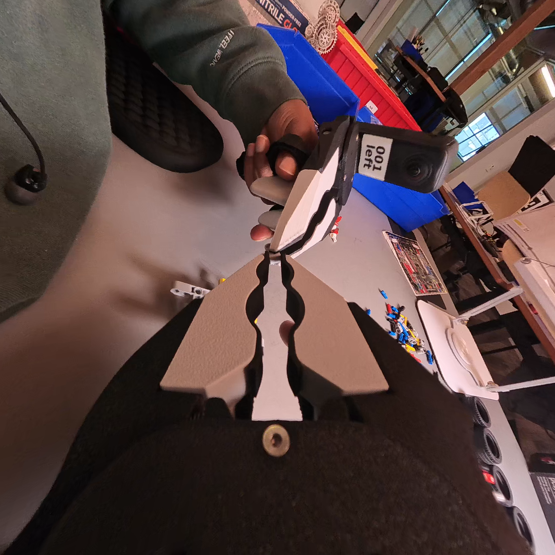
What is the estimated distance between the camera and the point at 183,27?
22.7 centimetres

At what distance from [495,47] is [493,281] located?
12.142 ft

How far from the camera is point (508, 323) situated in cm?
135.3

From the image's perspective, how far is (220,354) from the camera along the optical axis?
0.073m

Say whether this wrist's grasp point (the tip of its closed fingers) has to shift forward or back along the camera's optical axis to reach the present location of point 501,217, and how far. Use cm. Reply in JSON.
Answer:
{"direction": "forward", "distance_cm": 151.2}

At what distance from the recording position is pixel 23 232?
129mm

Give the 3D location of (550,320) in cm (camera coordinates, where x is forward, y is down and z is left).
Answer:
(34.2, 6.3, -40.1)

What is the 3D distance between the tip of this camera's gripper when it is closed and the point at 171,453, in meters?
0.119

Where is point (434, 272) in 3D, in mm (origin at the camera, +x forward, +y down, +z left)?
(617, -13, -416)

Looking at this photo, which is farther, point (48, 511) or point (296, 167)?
point (296, 167)

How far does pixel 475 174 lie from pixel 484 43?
2727 mm

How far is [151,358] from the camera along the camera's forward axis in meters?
0.071

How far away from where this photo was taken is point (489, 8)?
4305 mm

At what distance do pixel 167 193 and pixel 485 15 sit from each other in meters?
7.625

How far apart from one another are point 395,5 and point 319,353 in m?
7.449

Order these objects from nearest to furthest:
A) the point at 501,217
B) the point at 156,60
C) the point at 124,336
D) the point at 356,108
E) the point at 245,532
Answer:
the point at 245,532 → the point at 124,336 → the point at 156,60 → the point at 356,108 → the point at 501,217

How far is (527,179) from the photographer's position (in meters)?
1.532

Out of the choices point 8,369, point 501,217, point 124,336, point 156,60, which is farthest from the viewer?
point 501,217

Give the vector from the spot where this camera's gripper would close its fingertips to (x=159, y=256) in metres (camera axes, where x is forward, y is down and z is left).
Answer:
(0.048, -0.004, 0.102)

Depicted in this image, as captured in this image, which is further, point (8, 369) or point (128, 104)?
point (128, 104)

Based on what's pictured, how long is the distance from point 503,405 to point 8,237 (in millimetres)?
2377

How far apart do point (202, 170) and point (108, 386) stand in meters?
0.276

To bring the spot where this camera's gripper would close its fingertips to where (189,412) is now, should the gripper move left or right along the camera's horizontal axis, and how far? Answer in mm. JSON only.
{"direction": "left", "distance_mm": 22}

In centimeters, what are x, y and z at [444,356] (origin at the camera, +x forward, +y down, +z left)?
(41.6, 14.1, -29.8)

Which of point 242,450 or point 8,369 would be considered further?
point 8,369

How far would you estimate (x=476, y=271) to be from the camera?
1560 mm
